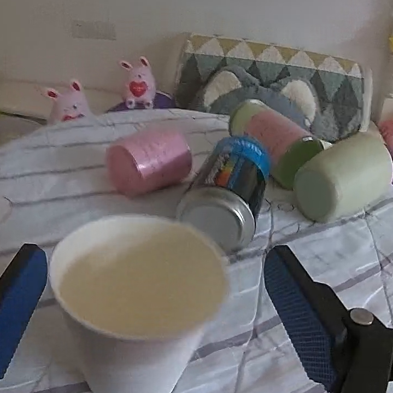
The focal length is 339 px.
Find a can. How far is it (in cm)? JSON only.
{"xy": [229, 192], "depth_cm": 24.1}
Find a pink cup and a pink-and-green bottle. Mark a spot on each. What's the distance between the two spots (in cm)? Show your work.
Pink cup: pixel (149, 161), depth ≈ 31.8 cm
Pink-and-green bottle: pixel (270, 132), depth ≈ 36.7 cm
Difference across the image ≈ 14.0 cm
Depth difference = 36.7 - 31.8 = 4.9 cm
Straight-line distance = √(difference across the image² + depth difference²) = √(14.0² + 4.9²) = 14.8 cm
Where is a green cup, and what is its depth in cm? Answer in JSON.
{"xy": [343, 175], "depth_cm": 28.2}
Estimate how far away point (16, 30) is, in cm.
169.6
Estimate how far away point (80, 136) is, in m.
0.468
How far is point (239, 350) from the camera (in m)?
0.177
